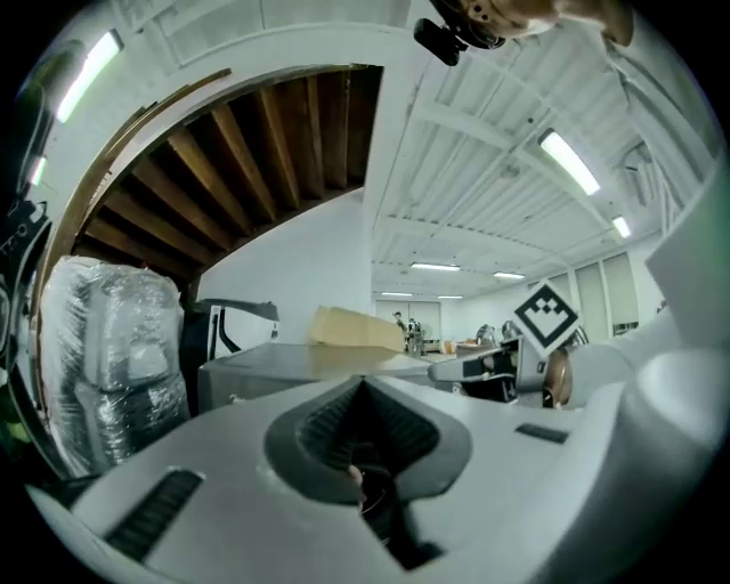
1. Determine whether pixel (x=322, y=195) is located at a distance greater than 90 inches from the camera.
No
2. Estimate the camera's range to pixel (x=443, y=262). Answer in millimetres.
That's 3974 millimetres.
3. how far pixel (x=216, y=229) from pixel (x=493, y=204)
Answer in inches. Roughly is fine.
Best guess: 129 inches.
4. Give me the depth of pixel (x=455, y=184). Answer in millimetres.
About 1720 millimetres.
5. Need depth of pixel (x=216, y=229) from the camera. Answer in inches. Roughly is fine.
It's 47 inches away.
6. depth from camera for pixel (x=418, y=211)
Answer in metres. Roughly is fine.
That's 2.32 metres.
